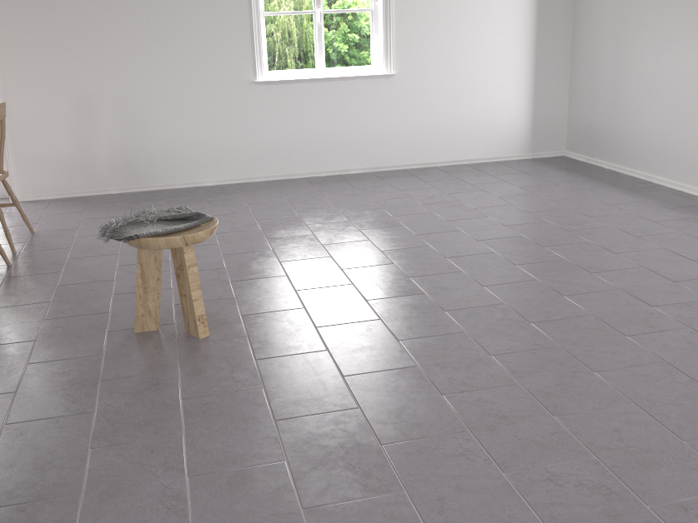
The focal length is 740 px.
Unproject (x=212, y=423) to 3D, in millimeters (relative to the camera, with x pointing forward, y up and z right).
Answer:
(2525, -555, -468)

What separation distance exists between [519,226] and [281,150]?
8.15 feet

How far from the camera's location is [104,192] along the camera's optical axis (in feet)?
20.2

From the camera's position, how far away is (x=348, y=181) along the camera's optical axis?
20.7ft

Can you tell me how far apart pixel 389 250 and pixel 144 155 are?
2.77 m

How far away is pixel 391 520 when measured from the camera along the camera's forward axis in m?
2.01

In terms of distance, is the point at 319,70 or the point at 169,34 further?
the point at 319,70

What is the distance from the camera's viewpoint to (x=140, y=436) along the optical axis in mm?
2454

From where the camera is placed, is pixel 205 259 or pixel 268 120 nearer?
pixel 205 259

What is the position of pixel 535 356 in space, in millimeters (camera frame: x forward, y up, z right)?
(2952, -375, 740)

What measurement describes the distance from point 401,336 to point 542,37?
4.54 m

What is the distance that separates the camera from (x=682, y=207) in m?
5.09

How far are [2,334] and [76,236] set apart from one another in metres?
1.68

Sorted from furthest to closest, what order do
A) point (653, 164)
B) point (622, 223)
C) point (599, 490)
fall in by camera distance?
point (653, 164) > point (622, 223) > point (599, 490)

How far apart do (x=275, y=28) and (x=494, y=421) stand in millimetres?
4745

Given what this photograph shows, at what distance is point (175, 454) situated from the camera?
2347 millimetres

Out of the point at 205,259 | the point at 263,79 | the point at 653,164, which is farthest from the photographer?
the point at 263,79

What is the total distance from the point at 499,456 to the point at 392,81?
187 inches

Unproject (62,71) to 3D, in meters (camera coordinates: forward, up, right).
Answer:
(5.82, 1.51, -2.28)

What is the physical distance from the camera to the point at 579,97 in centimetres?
680

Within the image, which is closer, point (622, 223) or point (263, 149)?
point (622, 223)

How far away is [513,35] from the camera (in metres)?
6.66

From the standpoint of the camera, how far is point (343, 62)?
6563 mm
